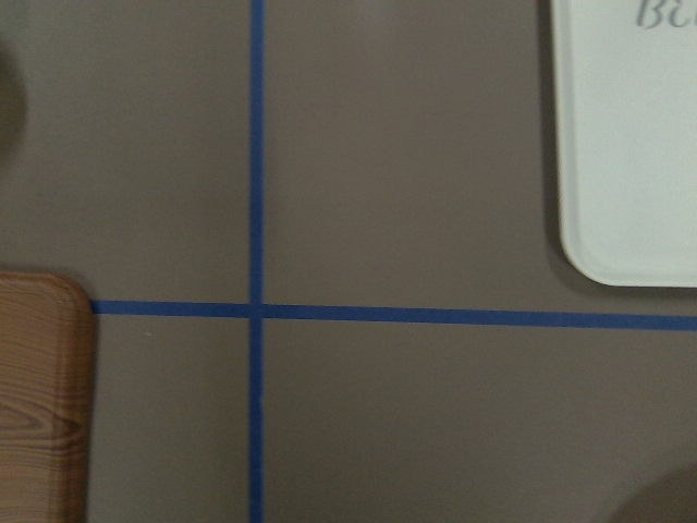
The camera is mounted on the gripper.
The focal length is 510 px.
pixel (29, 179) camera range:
0.387 m
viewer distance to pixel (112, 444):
0.357 m
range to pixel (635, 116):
0.338 m
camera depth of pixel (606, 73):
0.343 m
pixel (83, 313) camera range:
0.362 m
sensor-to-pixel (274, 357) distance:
0.354 m
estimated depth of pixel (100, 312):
0.367 m
